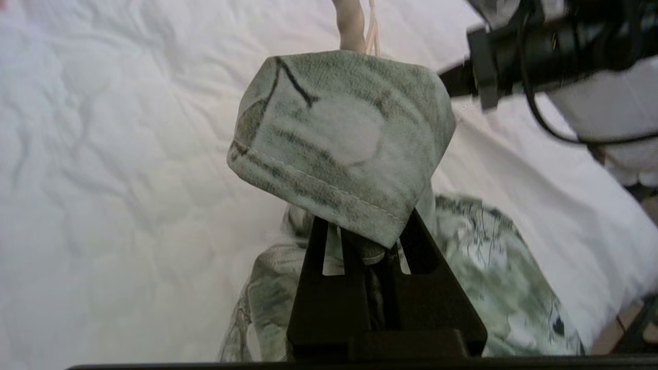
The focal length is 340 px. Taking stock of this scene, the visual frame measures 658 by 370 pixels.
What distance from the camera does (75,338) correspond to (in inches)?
12.33

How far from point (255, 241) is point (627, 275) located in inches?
20.76

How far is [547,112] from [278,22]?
1.506 ft

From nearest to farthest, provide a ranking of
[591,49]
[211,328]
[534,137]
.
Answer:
1. [591,49]
2. [211,328]
3. [534,137]

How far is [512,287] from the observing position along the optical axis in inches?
15.37

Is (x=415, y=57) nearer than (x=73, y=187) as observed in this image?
No

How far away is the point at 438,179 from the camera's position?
0.46m

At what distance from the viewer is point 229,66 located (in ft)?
1.56

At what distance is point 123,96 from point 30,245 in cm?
20.5

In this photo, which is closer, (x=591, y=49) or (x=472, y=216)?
(x=591, y=49)

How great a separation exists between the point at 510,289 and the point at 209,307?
34.4cm

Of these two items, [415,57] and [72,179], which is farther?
[415,57]

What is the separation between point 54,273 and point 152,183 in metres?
0.13

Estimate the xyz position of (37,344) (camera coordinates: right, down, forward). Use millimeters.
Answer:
(-275, 144, 309)

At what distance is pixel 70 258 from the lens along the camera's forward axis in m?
0.35

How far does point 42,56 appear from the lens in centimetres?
43.2

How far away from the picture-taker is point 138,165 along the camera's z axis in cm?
40.3

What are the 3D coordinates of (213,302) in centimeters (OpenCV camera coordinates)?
(-12.5, 12.1, 35.6)

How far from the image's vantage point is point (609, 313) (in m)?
0.46

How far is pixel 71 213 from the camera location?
370 millimetres

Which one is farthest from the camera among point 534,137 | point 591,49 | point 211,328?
point 534,137

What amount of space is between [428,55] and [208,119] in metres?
0.38

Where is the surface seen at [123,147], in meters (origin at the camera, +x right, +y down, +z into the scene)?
(-0.255, -0.054, 0.408)
